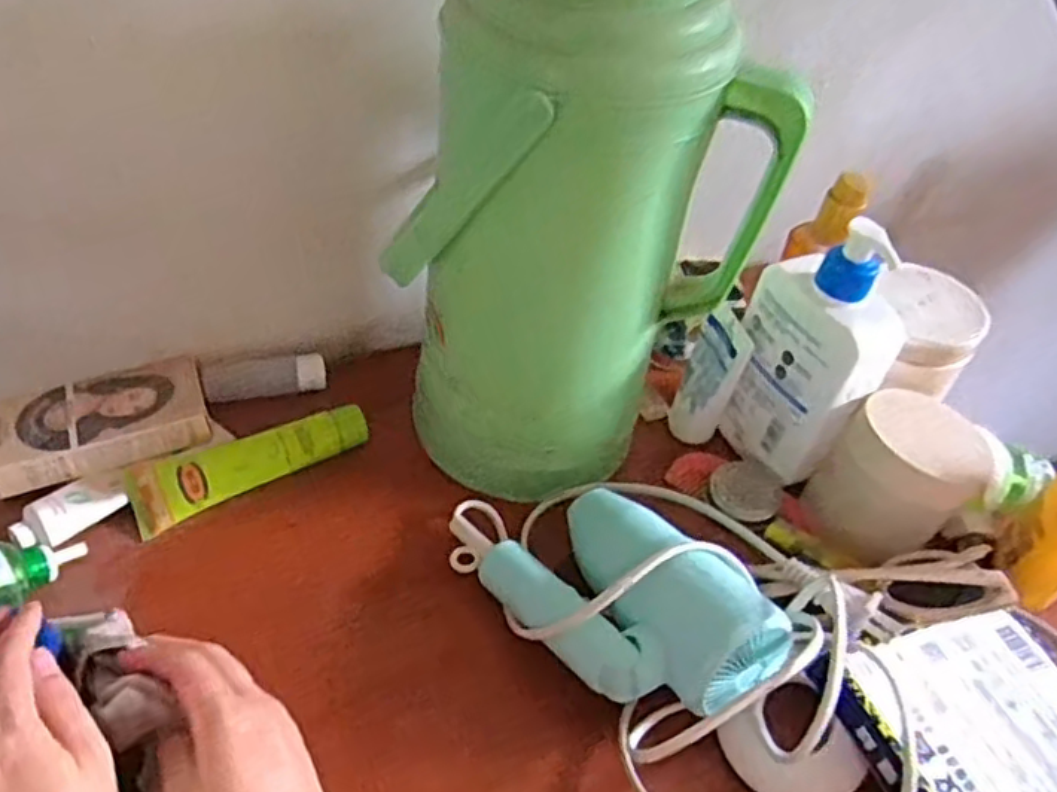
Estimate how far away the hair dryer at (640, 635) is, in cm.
46.9
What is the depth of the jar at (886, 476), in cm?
52.7
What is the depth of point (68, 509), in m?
0.525
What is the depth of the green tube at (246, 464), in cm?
55.2
